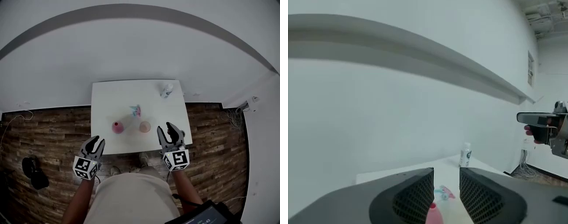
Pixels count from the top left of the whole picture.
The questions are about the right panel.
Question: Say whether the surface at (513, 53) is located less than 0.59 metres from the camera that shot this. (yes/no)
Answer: No

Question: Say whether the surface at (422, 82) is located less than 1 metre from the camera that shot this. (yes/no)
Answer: Yes

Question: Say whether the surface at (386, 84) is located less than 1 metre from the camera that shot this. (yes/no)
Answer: Yes

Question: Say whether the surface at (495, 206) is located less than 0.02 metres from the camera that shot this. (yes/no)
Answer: No

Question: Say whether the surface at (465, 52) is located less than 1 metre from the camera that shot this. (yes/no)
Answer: Yes

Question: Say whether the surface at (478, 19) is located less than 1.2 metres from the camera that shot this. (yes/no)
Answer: Yes

